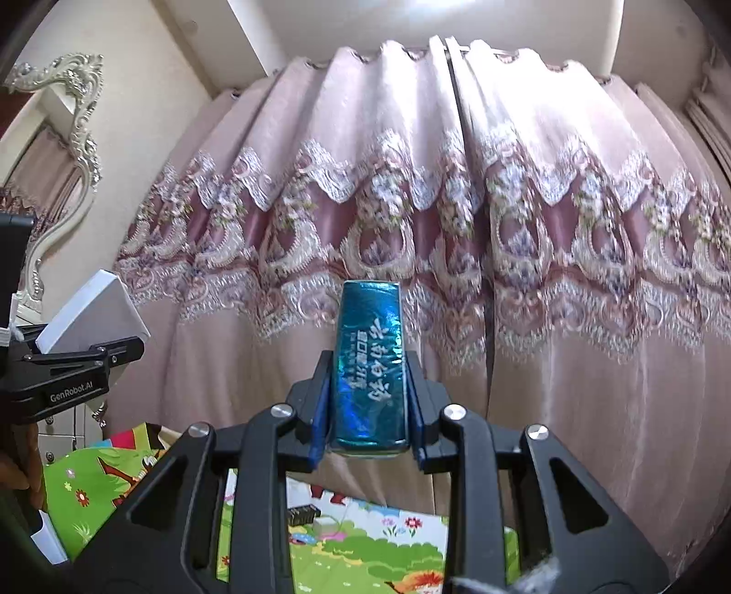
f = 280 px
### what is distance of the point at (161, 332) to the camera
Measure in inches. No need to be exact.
28 inches

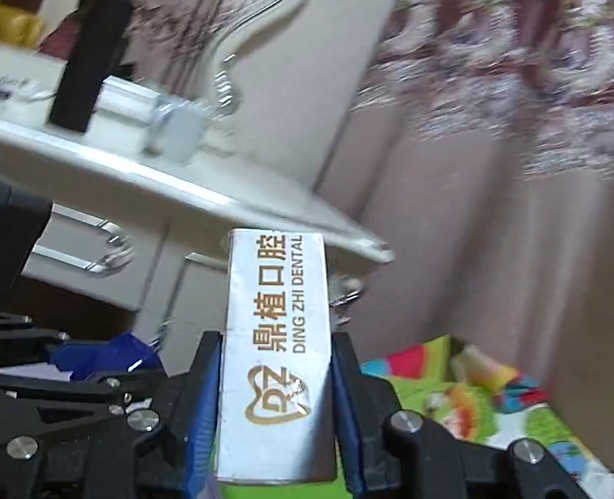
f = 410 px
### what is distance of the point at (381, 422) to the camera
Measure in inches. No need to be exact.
3 inches

